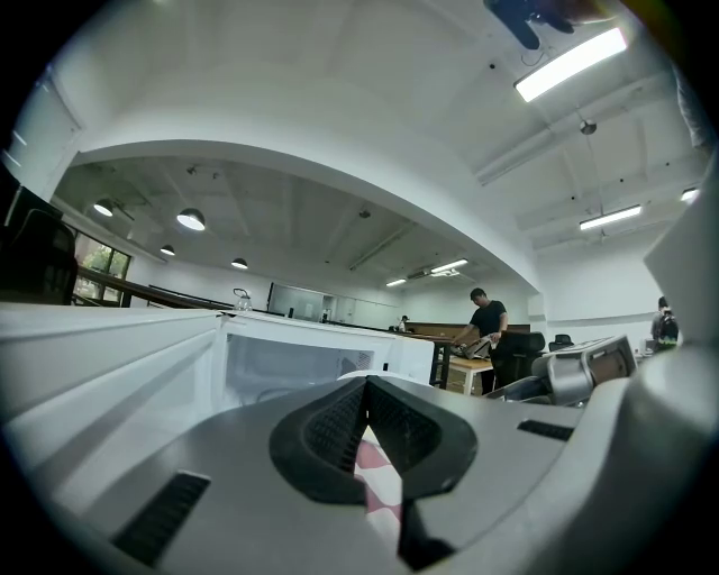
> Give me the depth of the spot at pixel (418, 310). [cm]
Depth: 531.2 centimeters.
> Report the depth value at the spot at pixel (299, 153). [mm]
1050 millimeters or so.
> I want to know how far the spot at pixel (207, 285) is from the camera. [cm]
Roughly 408.6 centimeters from the viewpoint.
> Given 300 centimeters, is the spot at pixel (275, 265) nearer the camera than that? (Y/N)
N.
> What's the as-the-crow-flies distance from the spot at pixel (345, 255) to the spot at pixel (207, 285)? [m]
About 4.391 meters apart.
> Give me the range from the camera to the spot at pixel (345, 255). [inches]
That's 199.7 inches.
